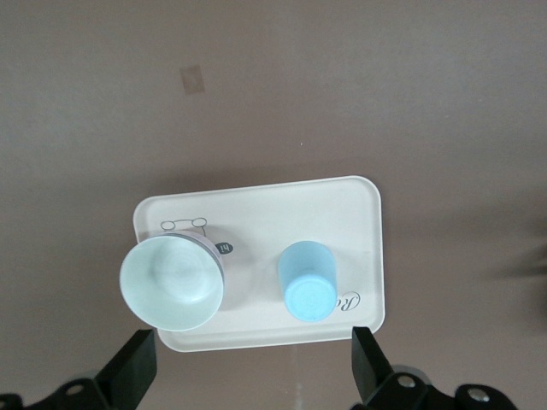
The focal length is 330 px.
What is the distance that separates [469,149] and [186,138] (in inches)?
13.20

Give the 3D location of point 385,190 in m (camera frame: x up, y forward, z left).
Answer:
(0.023, 0.403, -0.133)

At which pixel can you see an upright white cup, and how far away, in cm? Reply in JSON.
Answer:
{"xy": [172, 282], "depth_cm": 42.1}

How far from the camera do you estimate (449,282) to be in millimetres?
429

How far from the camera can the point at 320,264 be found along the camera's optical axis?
374 mm

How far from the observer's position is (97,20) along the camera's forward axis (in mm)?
365

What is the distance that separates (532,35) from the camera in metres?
0.358

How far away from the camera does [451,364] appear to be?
458mm

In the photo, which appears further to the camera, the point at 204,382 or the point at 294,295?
the point at 204,382

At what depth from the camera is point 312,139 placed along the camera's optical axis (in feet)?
1.280

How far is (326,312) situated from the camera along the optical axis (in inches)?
13.90

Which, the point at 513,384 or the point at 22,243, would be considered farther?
the point at 513,384

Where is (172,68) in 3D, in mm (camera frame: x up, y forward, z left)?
(159, 375, 118)

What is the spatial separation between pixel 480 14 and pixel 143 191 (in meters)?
0.433

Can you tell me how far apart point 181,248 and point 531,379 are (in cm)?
51.1

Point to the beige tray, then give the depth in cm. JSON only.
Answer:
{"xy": [282, 204], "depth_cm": 40.9}

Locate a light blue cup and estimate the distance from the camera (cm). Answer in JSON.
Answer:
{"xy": [308, 280], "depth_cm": 34.3}

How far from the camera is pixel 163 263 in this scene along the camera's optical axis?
0.414 m

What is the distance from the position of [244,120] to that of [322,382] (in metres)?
0.376

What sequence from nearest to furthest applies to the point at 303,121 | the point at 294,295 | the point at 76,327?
the point at 294,295 → the point at 303,121 → the point at 76,327
